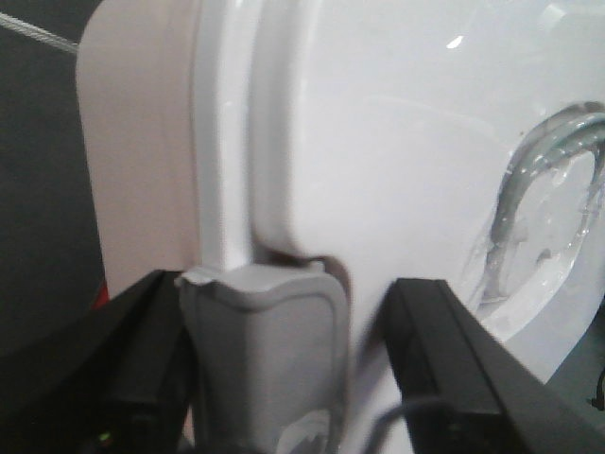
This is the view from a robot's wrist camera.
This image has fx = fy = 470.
The surface at column 285, row 408 to the grey latch at column 265, row 350, how far? Round it. Tell me briefly. Somewhere around 2 centimeters.
Depth estimate for the grey latch at column 265, row 350, please. Round it. Tell me briefly. Around 8 centimeters.
How much farther from the camera is the surface at column 456, row 191 than the surface at column 285, row 408? Round it. Tell me briefly. 3 centimeters farther.
Who's farther from the camera here, the surface at column 461, row 403 or the surface at column 172, row 307? Tell me briefly. The farther one is the surface at column 172, row 307.
From where this photo was taken, how far away is the surface at column 498, row 152? Round it. Tell me briefly. Estimated at 14 centimeters.
Let me know the depth of the surface at column 312, row 251. Round it. Tell me briefly. 9 centimeters or so.
